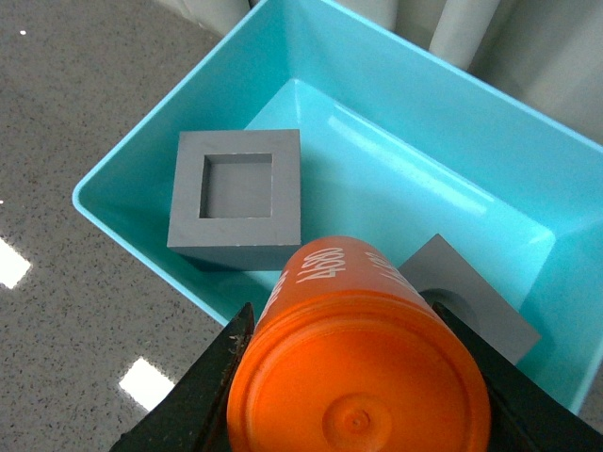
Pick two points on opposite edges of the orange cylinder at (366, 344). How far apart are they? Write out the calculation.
Physical size ≈ 3.7 cm
Opposite edges: (250, 344), (462, 344)
Size in the image = 462 - 250 = 212 px
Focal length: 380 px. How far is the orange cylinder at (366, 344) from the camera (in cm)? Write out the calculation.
Distance from the camera = focal length * physical size / size in the image = 380 * 3.7 / 212 = 6.6 cm
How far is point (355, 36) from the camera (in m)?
0.29
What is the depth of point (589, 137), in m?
0.26
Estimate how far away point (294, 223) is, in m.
0.25
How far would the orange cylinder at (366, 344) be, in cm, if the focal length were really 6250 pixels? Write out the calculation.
Distance from the camera = focal length * physical size / size in the image = 6250 * 3.7 / 212 = 109.1 cm
